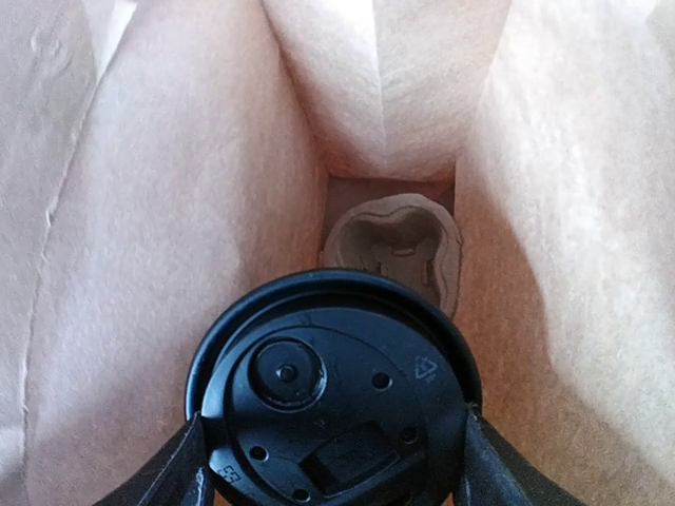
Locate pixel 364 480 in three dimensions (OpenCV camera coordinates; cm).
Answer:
(0.9, 5.8, 7.9)

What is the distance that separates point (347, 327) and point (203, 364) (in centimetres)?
4.0

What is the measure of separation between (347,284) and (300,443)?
0.139ft

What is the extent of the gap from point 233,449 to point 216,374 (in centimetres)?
2.0

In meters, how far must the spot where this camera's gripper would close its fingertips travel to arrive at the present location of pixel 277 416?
0.021

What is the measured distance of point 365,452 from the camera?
8.1 cm

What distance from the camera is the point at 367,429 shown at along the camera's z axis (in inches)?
3.22

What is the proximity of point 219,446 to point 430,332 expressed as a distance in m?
0.063

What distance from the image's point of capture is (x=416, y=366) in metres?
0.084

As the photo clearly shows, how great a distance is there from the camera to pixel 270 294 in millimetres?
92

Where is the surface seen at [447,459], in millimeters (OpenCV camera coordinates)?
(31, 54, 80)

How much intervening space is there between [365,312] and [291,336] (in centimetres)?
1.9

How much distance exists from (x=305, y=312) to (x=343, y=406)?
2.5 cm

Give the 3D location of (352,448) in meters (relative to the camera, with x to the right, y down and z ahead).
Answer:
(0.006, 0.049, 0.081)

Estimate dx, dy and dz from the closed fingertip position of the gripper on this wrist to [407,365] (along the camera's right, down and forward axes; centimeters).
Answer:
(1.8, -2.4, -0.9)

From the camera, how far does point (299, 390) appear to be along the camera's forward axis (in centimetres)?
8.4

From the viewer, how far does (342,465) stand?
0.080 m

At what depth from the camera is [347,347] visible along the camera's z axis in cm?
8.5

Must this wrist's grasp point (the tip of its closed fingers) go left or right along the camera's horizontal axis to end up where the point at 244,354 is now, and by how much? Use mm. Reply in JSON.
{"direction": "left", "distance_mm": 22}

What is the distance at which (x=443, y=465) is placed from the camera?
0.081m

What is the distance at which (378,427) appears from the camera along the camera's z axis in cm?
8.2
